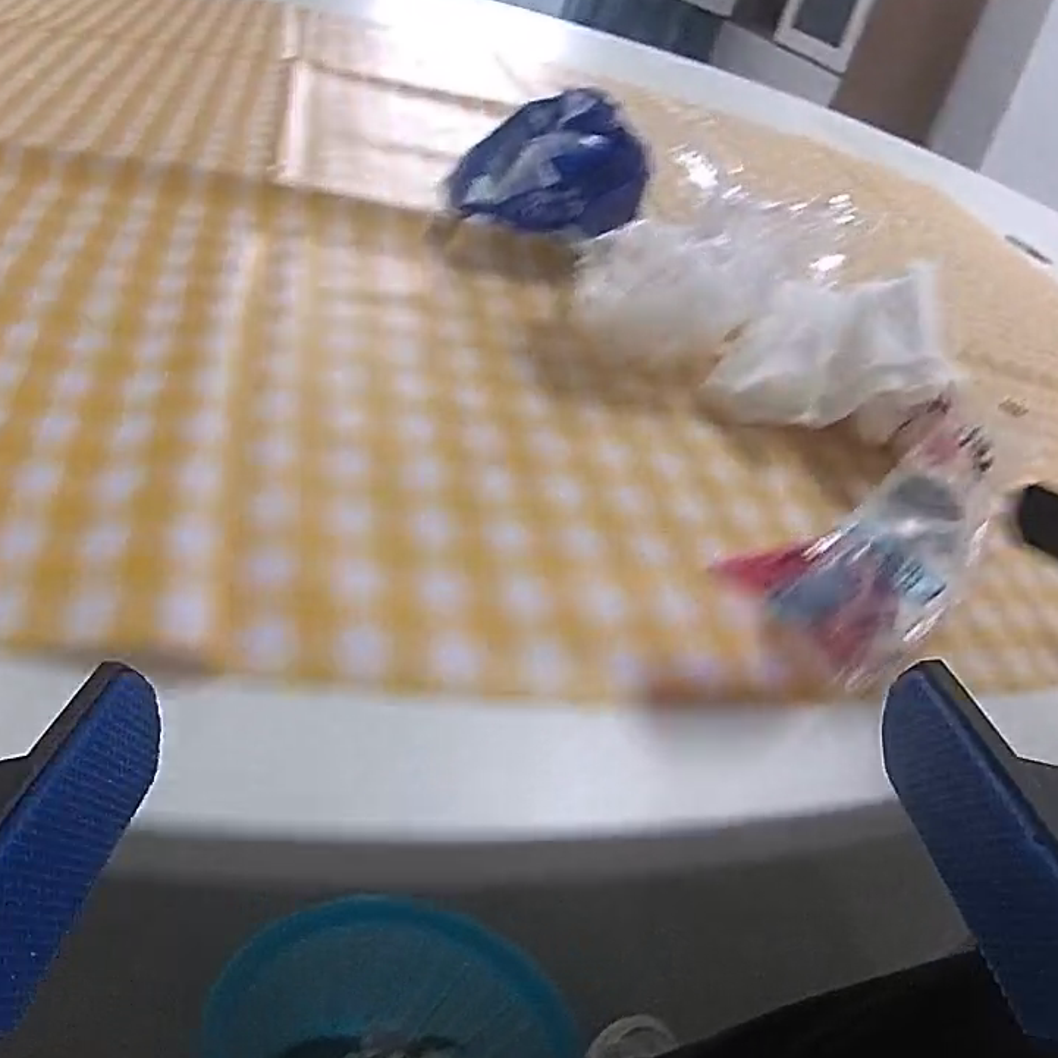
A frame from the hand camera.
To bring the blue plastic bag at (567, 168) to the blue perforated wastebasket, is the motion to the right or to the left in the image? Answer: left
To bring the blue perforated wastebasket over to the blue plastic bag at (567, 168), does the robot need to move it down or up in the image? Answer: up
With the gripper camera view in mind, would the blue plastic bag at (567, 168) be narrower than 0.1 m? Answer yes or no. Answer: yes
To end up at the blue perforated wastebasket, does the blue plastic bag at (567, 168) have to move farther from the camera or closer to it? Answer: farther
